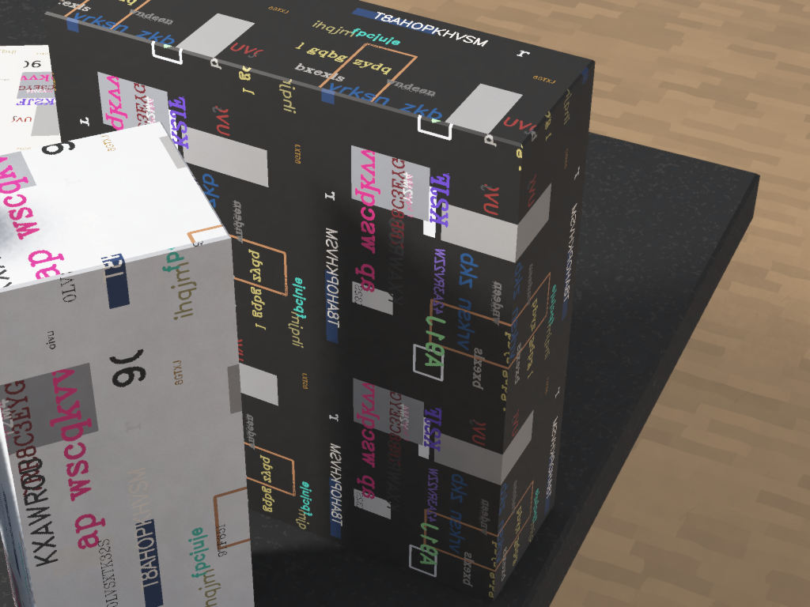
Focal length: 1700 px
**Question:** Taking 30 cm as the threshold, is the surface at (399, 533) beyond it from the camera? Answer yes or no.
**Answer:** yes

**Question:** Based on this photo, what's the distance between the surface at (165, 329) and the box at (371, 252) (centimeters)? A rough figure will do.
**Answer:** The segment joining the surface at (165, 329) and the box at (371, 252) has a length of 9 cm.

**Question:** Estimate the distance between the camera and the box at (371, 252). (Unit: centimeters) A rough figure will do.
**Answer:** The box at (371, 252) has a depth from the camera of 56 cm.

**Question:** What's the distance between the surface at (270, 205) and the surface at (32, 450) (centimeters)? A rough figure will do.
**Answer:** The distance from the surface at (270, 205) to the surface at (32, 450) is 12 cm.

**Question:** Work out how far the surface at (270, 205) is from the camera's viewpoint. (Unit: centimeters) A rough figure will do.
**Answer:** The estimated depth of the surface at (270, 205) from the camera is 56 cm.

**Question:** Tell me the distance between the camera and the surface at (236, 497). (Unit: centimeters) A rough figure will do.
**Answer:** The camera's distance to the surface at (236, 497) comes out to 54 cm.

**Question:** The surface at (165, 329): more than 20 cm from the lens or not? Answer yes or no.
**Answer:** yes

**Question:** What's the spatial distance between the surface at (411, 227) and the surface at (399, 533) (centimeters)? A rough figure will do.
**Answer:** Measured in 3D, the distance from the surface at (411, 227) to the surface at (399, 533) is 14 cm.

